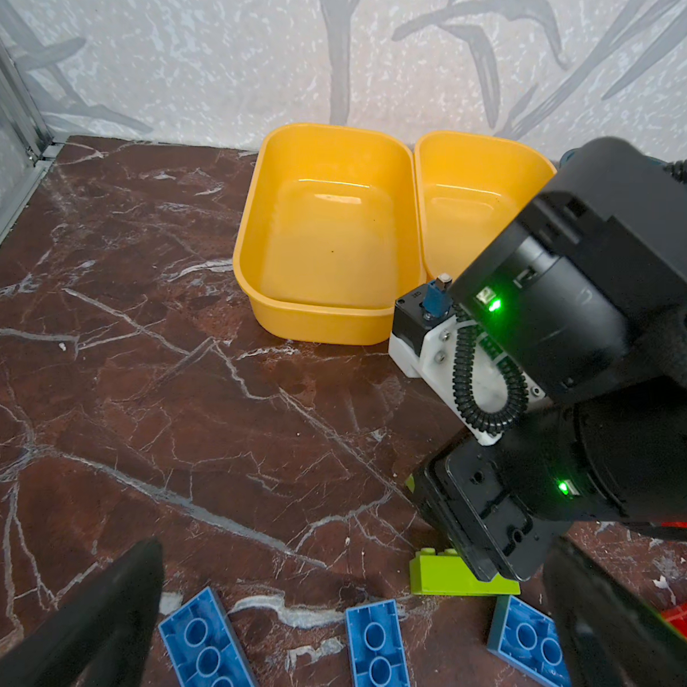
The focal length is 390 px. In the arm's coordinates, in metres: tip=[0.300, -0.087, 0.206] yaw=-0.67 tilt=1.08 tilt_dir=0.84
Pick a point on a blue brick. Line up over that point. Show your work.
Blue brick: pixel (196, 631)
Spot straight below the gripper: (315, 608)
Offset right in the picture ≈ -0.071 m
Offset up in the picture ≈ -0.010 m
Picture right, in the arm's axes = (cos(yaw), sin(yaw)) = (cos(-0.67), sin(-0.67)) = (0.784, -0.621)
Picture up, in the arm's axes = (-sin(yaw), cos(yaw)) = (0.621, 0.784)
Move = offset right · picture right + offset up · picture up = -0.071 · (0.784, -0.621) + (-0.010) · (0.621, 0.784) = (-0.062, 0.036) m
New position = tip + move = (0.300, -0.087) + (-0.062, 0.036) = (0.238, -0.051) m
Length of the move = √((-0.062)² + 0.036²) = 0.072 m
Lined up already (within 0.02 m)? 0.072 ≥ 0.02, so no
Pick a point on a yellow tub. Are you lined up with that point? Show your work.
Yellow tub: pixel (326, 259)
Spot straight below the gripper: (315, 608)
Offset right in the picture ≈ -0.002 m
Offset up in the picture ≈ 0.293 m
Picture right, in the arm's axes = (cos(yaw), sin(yaw)) = (cos(-0.67), sin(-0.67)) = (0.784, -0.621)
Picture up, in the arm's axes = (-sin(yaw), cos(yaw)) = (0.621, 0.784)
Move = offset right · picture right + offset up · picture up = -0.002 · (0.784, -0.621) + 0.293 · (0.621, 0.784) = (0.180, 0.231) m
New position = tip + move = (0.300, -0.087) + (0.180, 0.231) = (0.480, 0.144) m
Length of the move = √(0.180² + 0.231²) = 0.293 m
Lined up (within 0.02 m)? 0.293 ≥ 0.02, so no
